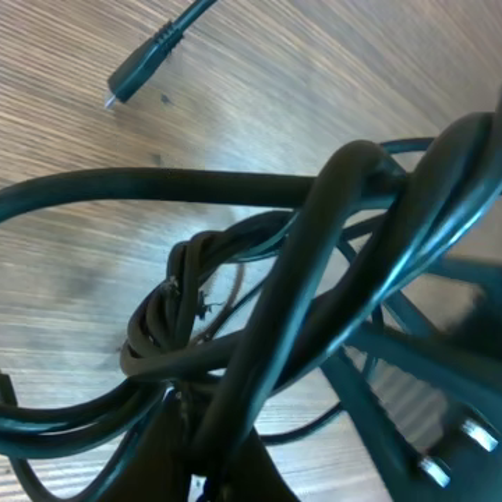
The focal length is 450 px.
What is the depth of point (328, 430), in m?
0.462
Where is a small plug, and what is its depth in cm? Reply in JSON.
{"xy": [138, 69], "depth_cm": 22.8}
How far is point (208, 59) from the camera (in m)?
0.246
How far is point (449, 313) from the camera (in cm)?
49.3
